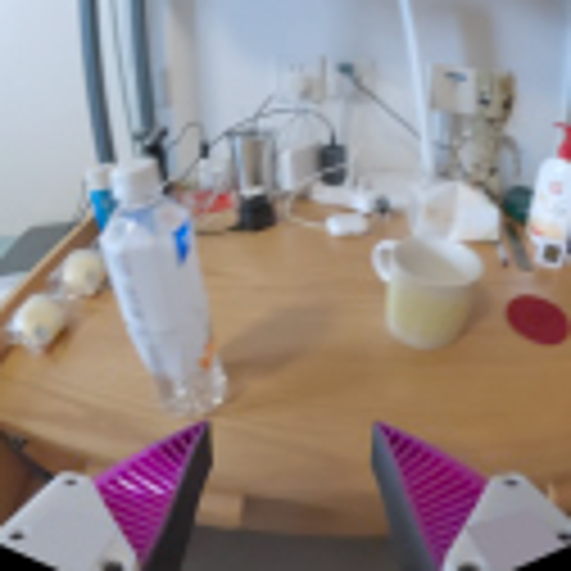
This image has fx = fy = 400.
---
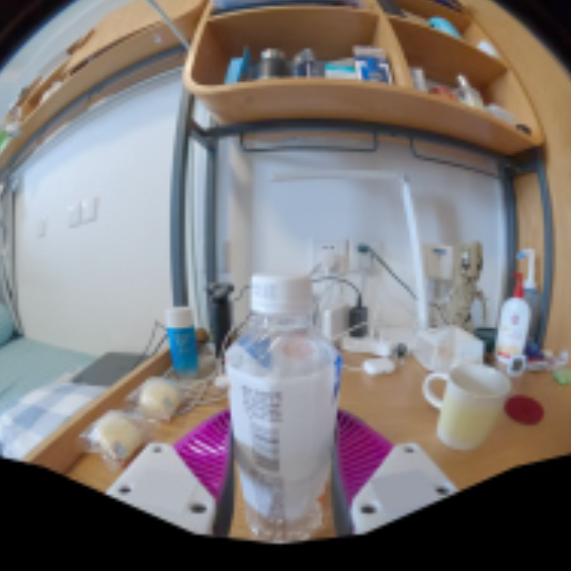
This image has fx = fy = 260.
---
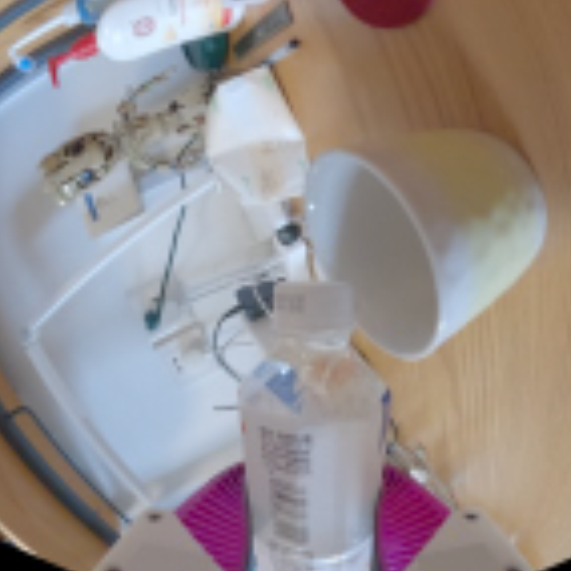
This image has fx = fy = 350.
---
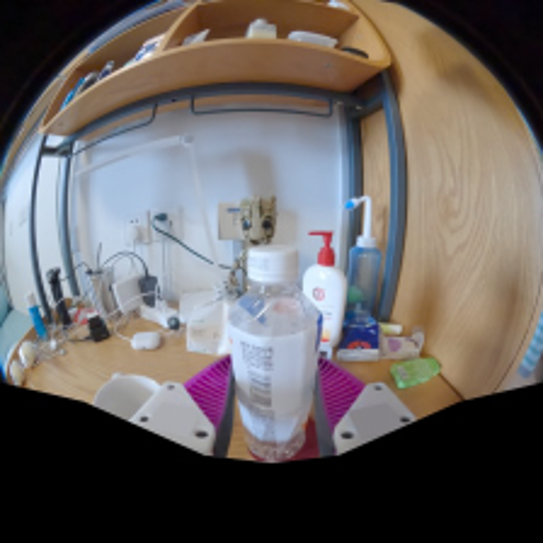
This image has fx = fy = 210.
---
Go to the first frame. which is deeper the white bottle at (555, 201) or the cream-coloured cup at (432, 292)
The white bottle
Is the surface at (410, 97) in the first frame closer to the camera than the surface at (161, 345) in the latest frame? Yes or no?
No
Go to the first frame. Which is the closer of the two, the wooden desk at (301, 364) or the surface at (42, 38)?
The wooden desk at (301, 364)
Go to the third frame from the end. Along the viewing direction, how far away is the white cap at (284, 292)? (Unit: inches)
3.9 in
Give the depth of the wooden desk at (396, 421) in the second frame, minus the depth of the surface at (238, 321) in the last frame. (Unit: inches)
7.7 in
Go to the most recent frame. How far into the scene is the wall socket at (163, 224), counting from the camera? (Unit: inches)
18.1 in
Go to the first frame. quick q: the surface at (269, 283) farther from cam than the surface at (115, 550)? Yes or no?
Yes
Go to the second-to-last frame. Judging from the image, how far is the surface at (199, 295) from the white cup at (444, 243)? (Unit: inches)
18.2 in
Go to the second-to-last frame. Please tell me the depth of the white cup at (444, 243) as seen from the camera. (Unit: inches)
3.9 in
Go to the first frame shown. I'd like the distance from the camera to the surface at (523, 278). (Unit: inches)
17.8 in
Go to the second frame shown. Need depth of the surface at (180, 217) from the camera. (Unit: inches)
17.7 in
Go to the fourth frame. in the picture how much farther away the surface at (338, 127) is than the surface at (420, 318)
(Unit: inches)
5.9 in
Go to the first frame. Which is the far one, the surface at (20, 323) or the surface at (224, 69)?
The surface at (224, 69)
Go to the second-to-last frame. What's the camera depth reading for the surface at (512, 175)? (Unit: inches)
4.6 in
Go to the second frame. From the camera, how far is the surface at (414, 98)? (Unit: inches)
13.3 in
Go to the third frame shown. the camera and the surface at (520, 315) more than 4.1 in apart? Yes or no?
Yes
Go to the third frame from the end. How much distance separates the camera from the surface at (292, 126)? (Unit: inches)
19.0 in
